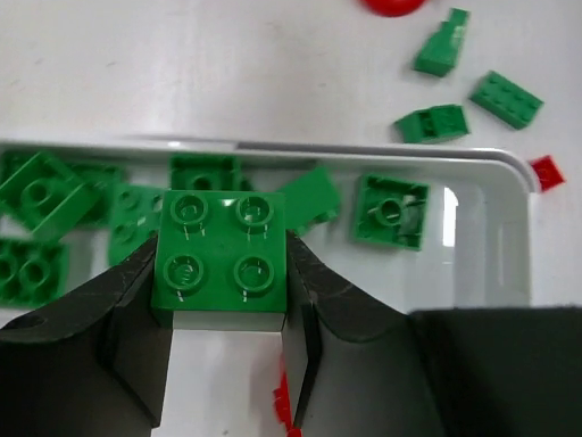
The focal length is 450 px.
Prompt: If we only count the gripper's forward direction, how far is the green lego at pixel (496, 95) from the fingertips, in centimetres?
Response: 10.3 centimetres.

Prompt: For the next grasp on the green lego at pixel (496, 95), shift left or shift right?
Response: Right.

